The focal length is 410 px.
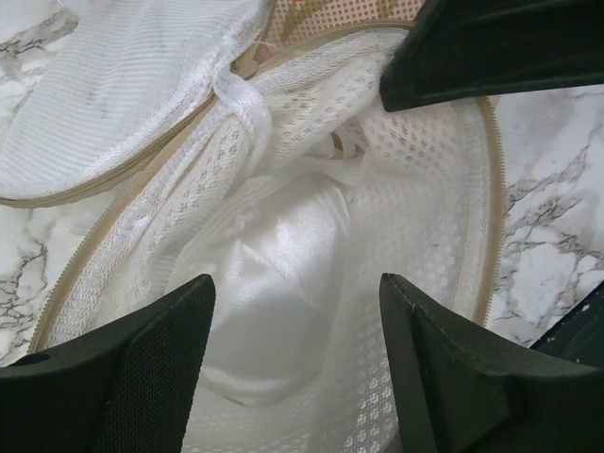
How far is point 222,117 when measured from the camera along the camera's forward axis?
133 millimetres

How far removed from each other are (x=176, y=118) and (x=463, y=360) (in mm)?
113

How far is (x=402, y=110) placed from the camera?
0.496 ft

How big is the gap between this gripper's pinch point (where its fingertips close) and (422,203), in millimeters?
61

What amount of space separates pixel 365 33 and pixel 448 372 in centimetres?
11.7

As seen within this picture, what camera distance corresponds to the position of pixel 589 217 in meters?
0.281

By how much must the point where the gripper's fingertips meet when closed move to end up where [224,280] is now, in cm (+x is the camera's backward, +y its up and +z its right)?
(-6.0, -0.7, -3.8)

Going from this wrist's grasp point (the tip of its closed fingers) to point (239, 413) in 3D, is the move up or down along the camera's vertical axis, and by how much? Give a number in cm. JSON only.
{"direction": "down", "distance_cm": 7.6}

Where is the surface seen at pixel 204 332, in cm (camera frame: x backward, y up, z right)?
(-13.6, -3.5, -3.2)

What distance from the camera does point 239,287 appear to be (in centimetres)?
21.1

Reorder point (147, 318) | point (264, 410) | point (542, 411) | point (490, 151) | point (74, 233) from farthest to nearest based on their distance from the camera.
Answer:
point (74, 233), point (264, 410), point (490, 151), point (147, 318), point (542, 411)

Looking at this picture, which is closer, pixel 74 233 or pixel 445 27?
pixel 445 27

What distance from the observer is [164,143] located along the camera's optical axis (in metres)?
0.139

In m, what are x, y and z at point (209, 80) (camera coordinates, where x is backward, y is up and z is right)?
(-0.138, 0.049, -0.031)

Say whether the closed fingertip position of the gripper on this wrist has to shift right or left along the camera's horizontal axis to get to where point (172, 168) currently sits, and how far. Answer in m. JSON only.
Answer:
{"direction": "left", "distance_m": 0.040}

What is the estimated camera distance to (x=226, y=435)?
20.6 centimetres

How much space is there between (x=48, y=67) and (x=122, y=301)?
7.14 inches

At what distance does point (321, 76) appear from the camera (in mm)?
146

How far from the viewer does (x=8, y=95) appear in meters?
0.238

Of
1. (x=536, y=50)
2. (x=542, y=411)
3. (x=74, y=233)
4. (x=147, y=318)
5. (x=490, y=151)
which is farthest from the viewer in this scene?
(x=74, y=233)

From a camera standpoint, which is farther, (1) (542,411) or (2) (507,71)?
(2) (507,71)

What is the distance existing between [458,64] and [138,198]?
0.366ft

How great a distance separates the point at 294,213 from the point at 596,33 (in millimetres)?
143

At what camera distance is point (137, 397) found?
85mm

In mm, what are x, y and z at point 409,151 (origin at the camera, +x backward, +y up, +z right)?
(-159, 29, 42)

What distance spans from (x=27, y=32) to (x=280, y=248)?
0.648 feet

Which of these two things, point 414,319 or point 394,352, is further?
point 394,352
